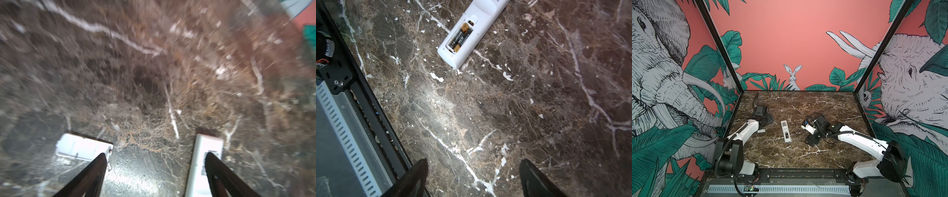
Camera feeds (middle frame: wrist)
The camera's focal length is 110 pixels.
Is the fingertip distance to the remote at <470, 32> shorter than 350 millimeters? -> Yes
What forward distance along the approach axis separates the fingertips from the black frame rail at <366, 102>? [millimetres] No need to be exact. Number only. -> 161
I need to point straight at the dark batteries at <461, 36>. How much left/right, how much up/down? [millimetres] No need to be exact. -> 17 left, then 97 up
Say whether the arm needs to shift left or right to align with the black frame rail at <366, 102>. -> left
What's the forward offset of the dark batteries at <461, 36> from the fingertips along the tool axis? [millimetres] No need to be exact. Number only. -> 161
